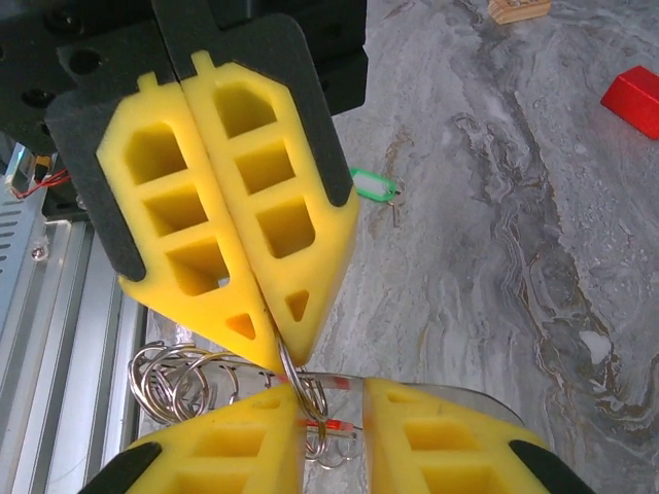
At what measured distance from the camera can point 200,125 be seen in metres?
0.08

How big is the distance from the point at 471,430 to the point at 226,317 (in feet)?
0.16

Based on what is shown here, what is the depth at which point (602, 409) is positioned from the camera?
0.784ft

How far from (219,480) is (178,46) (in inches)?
3.03

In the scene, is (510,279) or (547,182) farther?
(547,182)

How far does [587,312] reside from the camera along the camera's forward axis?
271 mm

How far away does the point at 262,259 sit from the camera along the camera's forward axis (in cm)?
8.1

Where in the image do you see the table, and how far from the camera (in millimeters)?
(494, 226), 308 millimeters

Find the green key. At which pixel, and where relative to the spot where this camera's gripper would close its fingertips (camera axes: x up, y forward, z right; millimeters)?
[372, 186], offset (84, 231, 32)

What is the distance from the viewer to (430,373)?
0.828 ft

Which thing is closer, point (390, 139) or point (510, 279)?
point (510, 279)

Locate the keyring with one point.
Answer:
[300,395]

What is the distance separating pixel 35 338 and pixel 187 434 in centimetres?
26.9

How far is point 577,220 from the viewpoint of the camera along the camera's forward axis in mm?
309

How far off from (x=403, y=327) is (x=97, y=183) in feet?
0.73

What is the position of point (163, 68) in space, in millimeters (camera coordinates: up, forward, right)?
(36, 80, -34)

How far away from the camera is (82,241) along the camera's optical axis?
12.18 inches

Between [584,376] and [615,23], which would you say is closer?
[584,376]

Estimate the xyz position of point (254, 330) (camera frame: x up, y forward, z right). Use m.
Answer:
(-0.018, 0.085, -0.016)

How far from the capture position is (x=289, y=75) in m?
0.08
